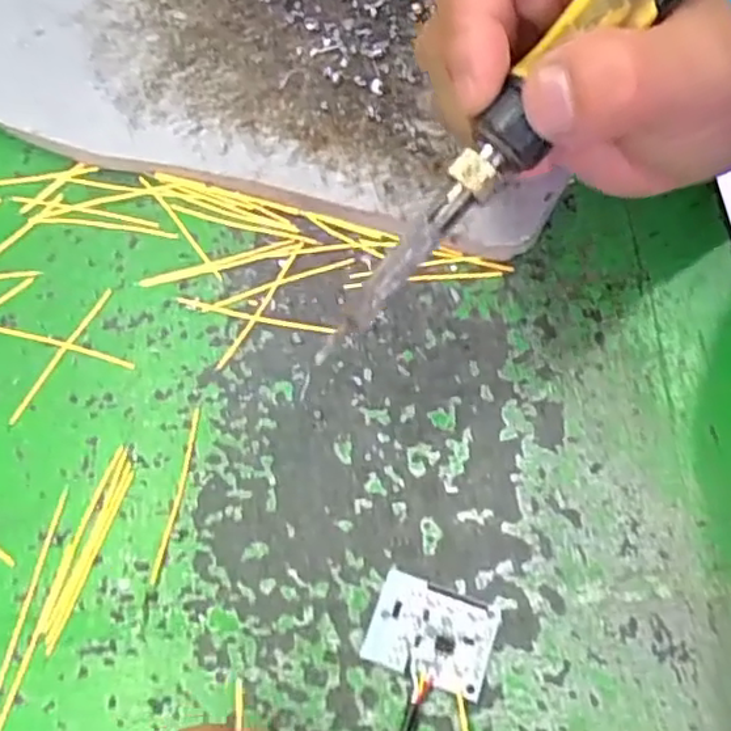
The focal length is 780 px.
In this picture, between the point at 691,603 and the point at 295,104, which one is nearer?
the point at 691,603

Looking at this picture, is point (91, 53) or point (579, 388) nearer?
point (579, 388)

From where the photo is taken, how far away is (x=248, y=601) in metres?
0.213

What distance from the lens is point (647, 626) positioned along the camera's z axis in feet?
0.686

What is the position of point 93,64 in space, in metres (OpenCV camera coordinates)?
(-0.102, -0.113, 0.293)

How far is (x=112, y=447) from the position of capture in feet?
0.767

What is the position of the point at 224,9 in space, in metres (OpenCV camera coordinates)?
(-0.055, -0.138, 0.302)

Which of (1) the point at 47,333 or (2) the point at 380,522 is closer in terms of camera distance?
(2) the point at 380,522

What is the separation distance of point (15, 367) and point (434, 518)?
0.458 ft

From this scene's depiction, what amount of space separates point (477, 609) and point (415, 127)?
0.162 m

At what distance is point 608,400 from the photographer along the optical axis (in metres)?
0.240

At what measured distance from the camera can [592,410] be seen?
0.238 meters

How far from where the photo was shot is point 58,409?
24.0 cm

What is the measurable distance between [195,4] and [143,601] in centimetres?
22.4

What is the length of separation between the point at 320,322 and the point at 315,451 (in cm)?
4.4

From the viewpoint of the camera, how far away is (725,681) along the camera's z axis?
0.203m

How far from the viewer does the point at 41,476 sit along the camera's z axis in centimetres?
23.1

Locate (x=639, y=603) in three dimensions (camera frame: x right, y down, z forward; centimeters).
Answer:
(7.5, 6.5, 21.2)

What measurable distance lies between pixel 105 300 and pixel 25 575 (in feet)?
0.295

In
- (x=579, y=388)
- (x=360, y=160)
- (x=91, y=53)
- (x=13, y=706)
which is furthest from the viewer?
(x=91, y=53)

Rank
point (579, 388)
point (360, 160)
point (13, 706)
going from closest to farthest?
point (13, 706) < point (579, 388) < point (360, 160)

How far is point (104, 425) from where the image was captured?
0.778 ft

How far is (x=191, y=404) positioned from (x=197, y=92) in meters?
0.121
